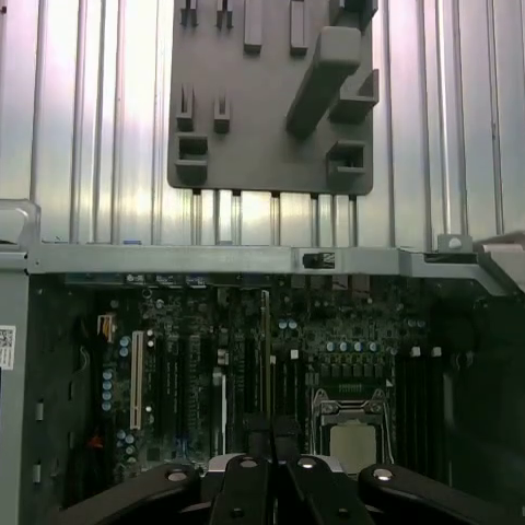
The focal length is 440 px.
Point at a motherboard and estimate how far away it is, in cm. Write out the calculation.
Pixel: (205, 354)
Edges: (102, 379), (394, 368)
Size in the image = √((394 − 102)² + (379 − 368)²) = 292 px
True size ≈ 27.3 cm
Depth = focal length × true size ÷ size in the image = 440 × 27.3 ÷ 292 = 41.1 cm
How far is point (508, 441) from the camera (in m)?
0.319
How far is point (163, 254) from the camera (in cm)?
25.6
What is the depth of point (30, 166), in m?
0.425
